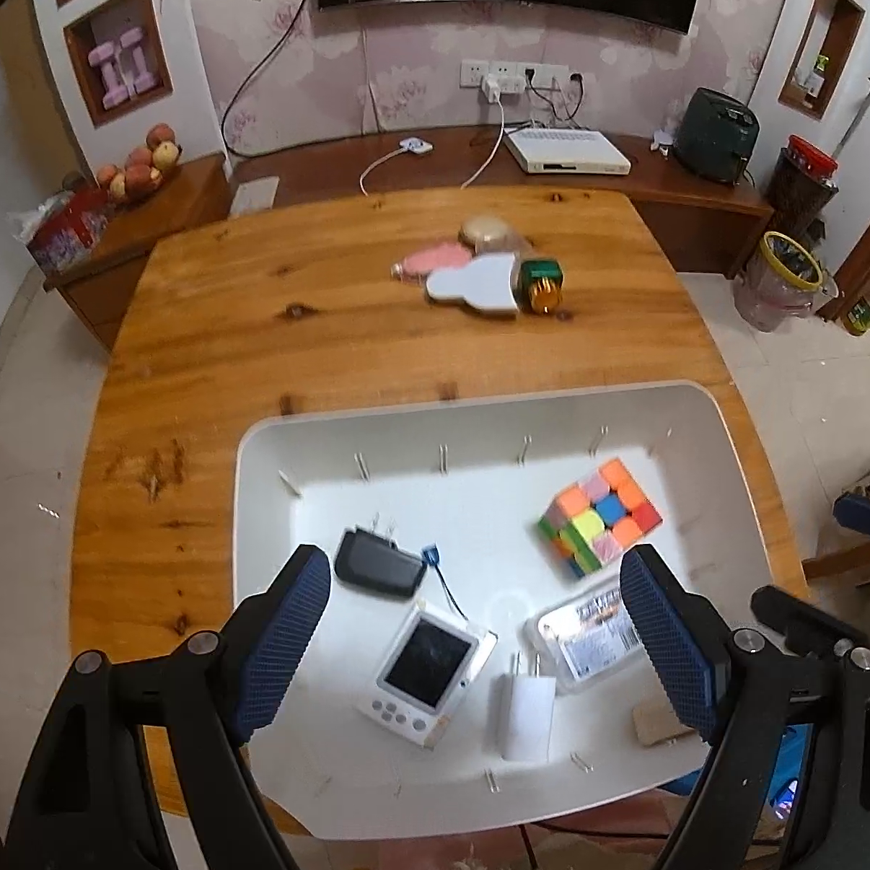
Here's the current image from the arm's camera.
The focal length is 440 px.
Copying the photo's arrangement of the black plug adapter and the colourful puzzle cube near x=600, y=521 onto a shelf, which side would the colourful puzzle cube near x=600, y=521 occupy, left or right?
right
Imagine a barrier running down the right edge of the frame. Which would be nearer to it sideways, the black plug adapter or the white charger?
the white charger
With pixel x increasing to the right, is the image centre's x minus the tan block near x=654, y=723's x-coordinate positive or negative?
negative
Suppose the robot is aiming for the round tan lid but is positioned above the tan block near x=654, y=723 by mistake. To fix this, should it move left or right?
left
